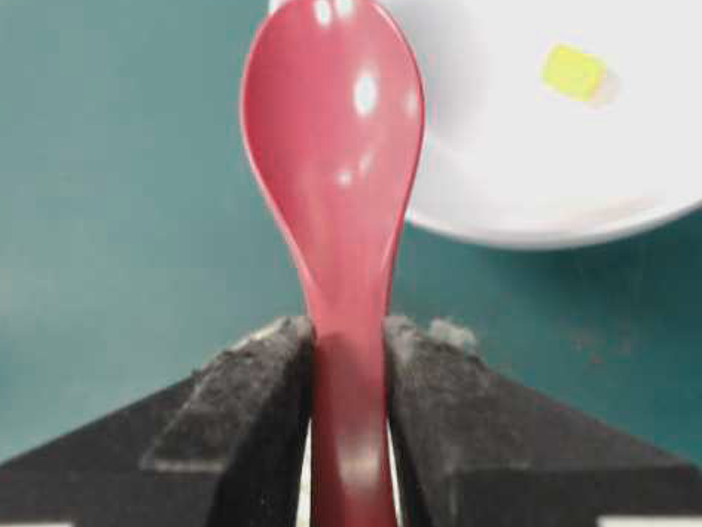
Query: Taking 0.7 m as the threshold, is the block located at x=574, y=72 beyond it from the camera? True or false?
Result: False.
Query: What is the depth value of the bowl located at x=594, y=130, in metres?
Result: 0.287
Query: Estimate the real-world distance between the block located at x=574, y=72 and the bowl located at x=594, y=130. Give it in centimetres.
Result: 1.9
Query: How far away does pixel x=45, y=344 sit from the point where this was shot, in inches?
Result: 12.5
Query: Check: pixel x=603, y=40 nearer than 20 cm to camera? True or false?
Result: False.
